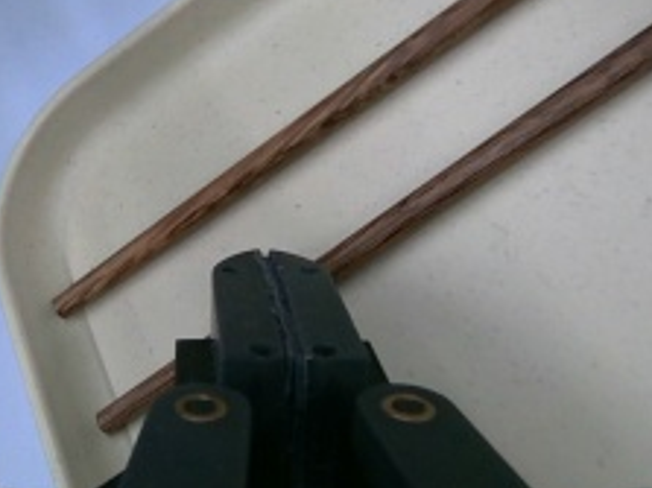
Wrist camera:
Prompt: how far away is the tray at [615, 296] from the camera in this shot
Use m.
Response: About 0.103 metres.

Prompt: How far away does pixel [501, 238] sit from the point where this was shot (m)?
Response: It's roughly 0.110 metres from the lens.

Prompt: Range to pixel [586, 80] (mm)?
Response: Around 113 millimetres.

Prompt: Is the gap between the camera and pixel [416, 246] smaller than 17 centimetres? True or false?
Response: True.

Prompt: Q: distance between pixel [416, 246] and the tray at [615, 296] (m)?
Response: I get 0.030 metres.

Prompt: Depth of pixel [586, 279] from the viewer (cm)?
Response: About 10.5 centimetres from the camera.

